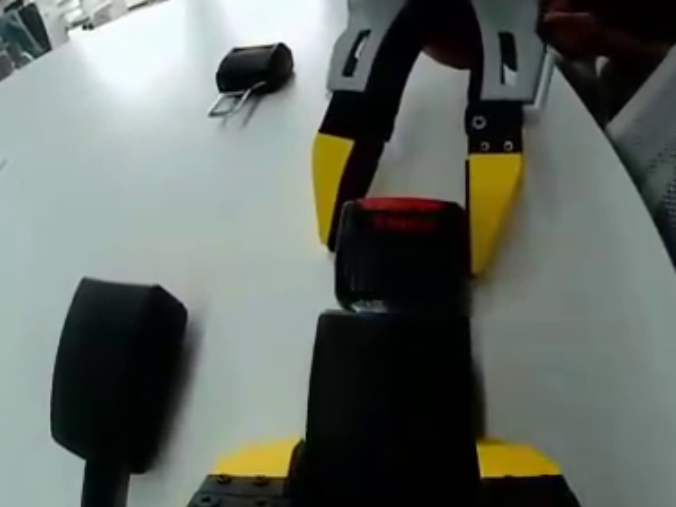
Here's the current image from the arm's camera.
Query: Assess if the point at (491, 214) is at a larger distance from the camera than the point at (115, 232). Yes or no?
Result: No.
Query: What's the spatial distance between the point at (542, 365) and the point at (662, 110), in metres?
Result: 0.197
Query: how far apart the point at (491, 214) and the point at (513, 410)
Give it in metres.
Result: 0.075
